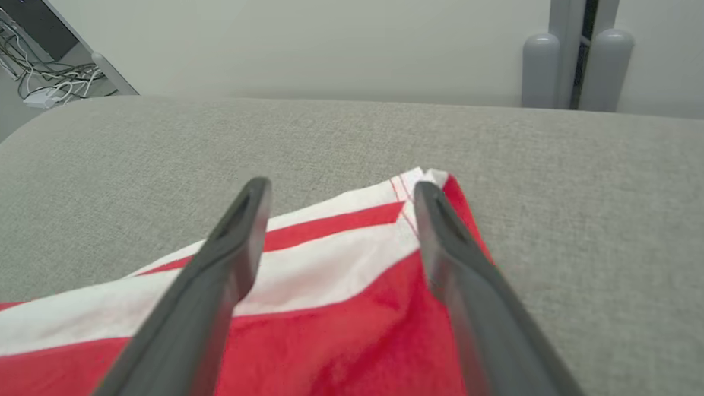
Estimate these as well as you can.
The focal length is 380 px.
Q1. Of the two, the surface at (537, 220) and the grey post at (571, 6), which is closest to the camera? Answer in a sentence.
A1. Between the surface at (537, 220) and the grey post at (571, 6), the one that comes first in depth is the surface at (537, 220).

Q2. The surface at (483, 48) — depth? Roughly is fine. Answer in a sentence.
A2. The surface at (483, 48) has a depth from the camera of 461 millimetres.

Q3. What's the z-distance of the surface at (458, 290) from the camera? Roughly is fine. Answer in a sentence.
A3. From the viewpoint of this photo, the surface at (458, 290) is 76 millimetres away.

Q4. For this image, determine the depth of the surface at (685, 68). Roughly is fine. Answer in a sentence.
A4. From the lens, the surface at (685, 68) is about 390 millimetres away.

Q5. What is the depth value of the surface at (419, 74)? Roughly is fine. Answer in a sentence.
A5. The scene depth at the surface at (419, 74) is 535 millimetres.

